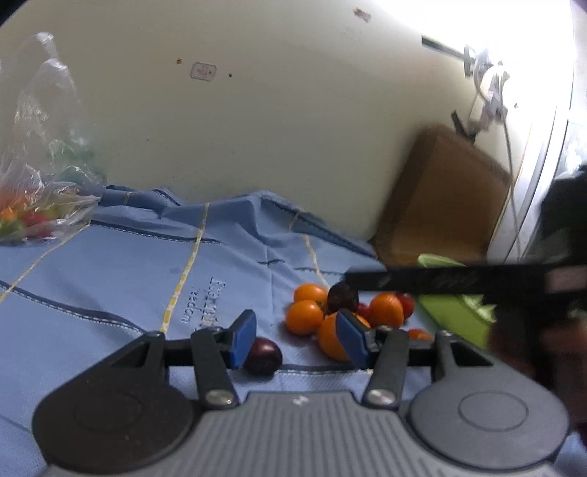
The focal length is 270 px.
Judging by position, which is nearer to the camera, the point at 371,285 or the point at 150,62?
the point at 371,285

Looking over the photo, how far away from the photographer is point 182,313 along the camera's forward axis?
0.194 meters

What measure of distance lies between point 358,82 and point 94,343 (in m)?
0.449

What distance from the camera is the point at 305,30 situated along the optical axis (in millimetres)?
297

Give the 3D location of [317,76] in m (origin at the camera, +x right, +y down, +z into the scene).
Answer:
(0.025, -0.255, 0.338)

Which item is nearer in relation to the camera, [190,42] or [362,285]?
[362,285]

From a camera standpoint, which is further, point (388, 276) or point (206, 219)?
point (206, 219)

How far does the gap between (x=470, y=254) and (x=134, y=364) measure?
68.5 cm

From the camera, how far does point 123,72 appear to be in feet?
0.839

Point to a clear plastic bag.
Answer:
(36, 206)

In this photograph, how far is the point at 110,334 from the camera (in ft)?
0.475

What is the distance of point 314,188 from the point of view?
42.4 cm

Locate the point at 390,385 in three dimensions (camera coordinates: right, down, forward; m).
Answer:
(0.023, 0.034, 0.060)

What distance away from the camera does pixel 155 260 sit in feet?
0.811

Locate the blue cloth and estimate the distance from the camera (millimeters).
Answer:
[128,279], 205 millimeters

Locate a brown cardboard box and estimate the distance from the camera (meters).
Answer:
(440,195), 0.464 meters

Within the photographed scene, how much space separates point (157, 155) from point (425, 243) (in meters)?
0.502

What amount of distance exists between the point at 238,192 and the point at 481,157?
0.478 metres

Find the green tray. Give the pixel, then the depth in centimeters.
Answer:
(455, 316), 25.8 centimeters

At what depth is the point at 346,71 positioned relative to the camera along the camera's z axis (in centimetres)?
34.2

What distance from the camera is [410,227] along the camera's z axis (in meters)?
0.484
